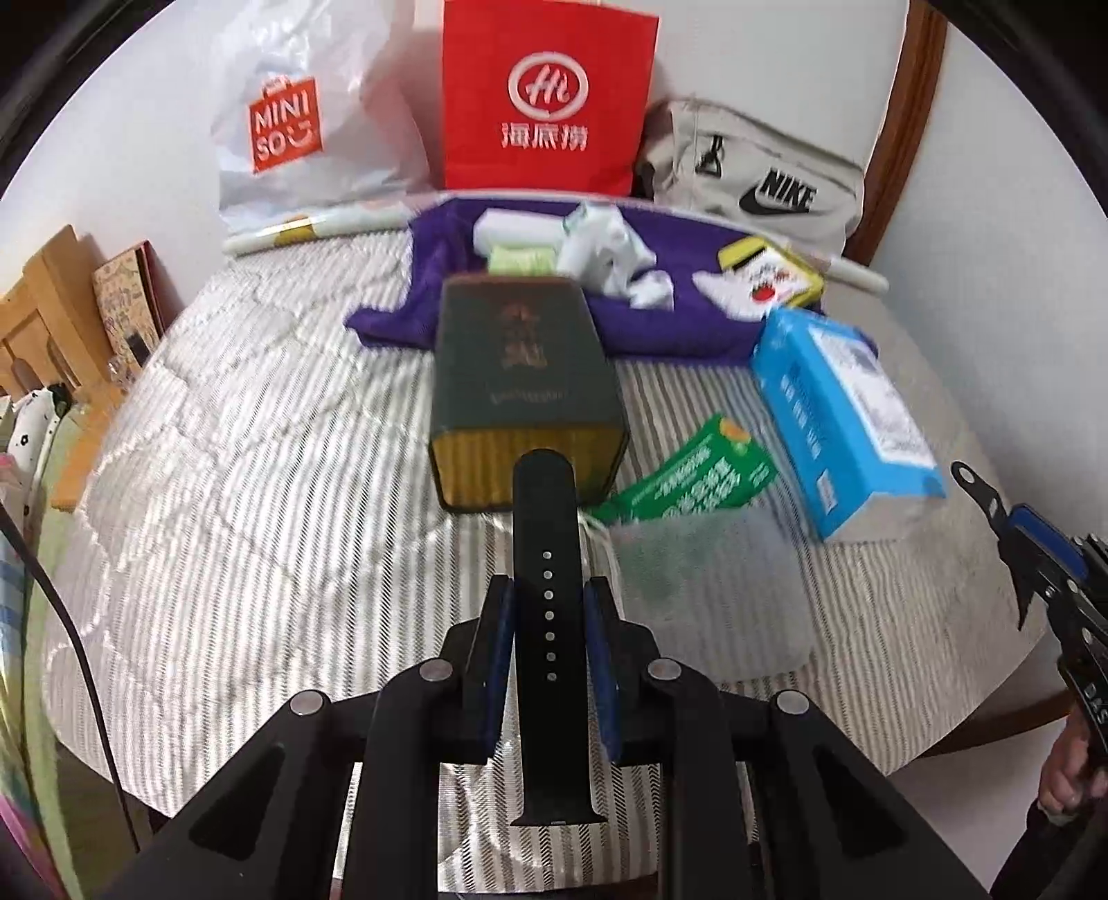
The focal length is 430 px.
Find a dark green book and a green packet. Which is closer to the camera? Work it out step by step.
Dark green book: pixel (525, 376), depth ≈ 17.1 cm
Green packet: pixel (721, 470), depth ≈ 22.8 cm
Depths: 17.1 < 22.8
Closer: dark green book
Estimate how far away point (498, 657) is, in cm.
8.8
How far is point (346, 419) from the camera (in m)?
0.23
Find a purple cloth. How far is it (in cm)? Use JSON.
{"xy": [694, 332], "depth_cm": 26.3}
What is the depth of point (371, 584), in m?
0.18
